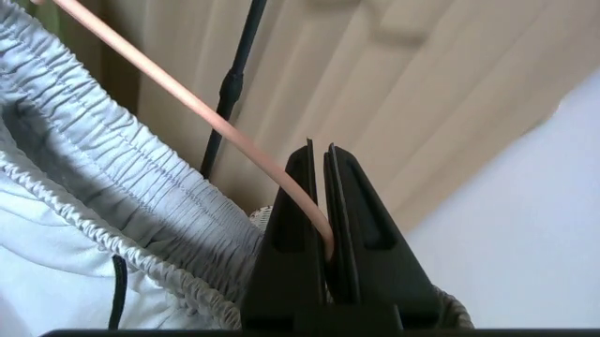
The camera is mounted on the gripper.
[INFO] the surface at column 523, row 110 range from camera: 82 cm.
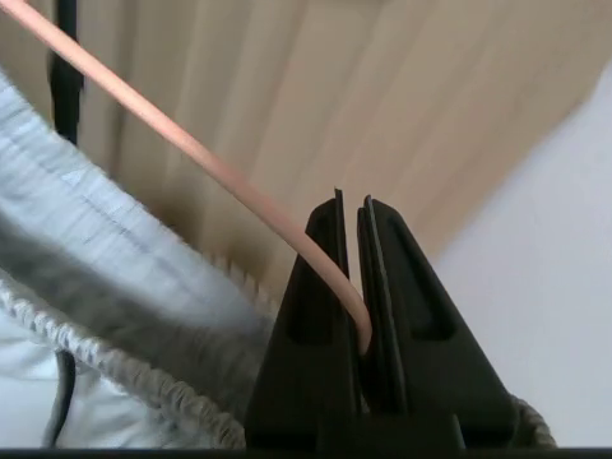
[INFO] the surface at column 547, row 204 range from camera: 84 cm.
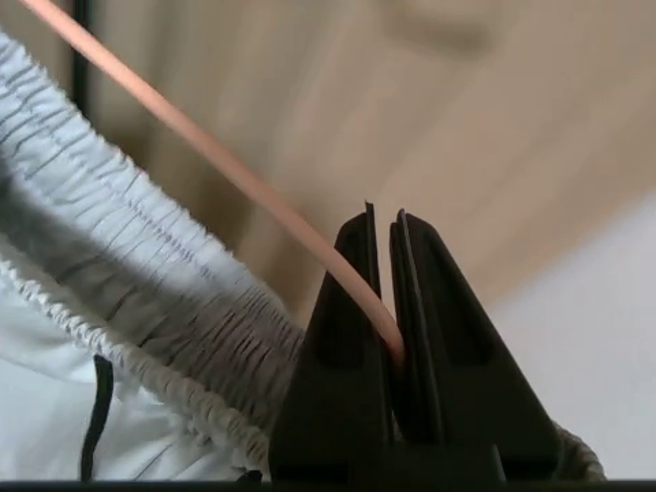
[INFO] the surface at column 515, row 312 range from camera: 98 cm.
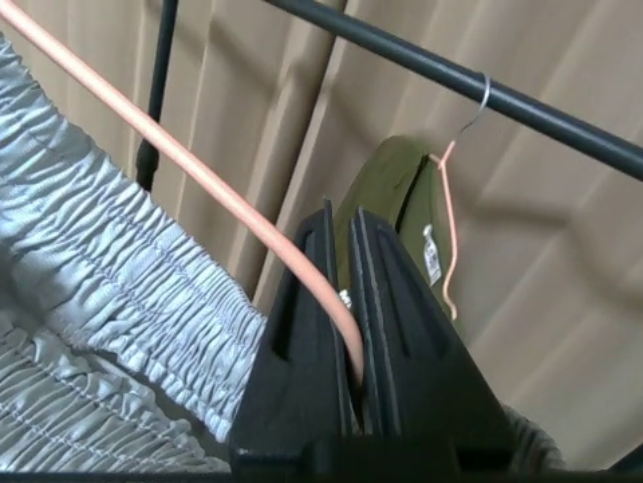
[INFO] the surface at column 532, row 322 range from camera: 64 cm.
